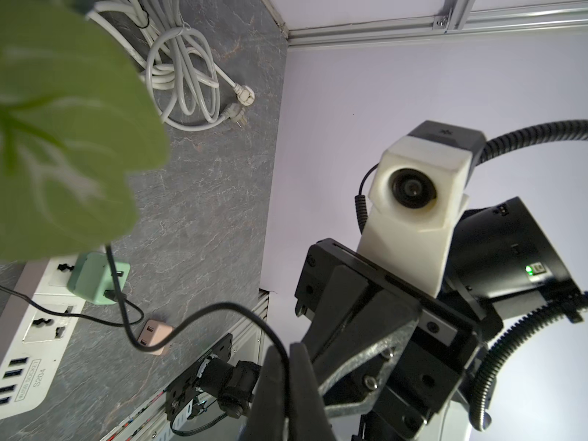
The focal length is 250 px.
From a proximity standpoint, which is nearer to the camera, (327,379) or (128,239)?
(327,379)

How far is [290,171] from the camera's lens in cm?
75.3

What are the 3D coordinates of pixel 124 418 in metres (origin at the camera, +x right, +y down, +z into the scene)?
(-0.258, 0.281, 0.362)

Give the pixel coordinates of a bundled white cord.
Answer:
[182, 72]

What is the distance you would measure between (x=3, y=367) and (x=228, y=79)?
443mm

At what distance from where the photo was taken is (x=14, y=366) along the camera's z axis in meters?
0.204

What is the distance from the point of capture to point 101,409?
1.064ft

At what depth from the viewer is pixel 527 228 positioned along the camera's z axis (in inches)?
6.19

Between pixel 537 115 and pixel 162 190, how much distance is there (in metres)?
0.764

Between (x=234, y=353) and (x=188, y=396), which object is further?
(x=234, y=353)

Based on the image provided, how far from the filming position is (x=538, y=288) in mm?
159

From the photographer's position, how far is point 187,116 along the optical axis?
0.376 meters

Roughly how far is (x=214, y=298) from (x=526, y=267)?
1.676 feet

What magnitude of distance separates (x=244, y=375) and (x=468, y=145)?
518 mm

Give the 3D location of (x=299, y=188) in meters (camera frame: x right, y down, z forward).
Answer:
(0.015, -0.091, 0.751)

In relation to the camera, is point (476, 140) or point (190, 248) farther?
point (190, 248)

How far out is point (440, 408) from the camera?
0.120 meters

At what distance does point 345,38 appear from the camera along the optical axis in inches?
25.38
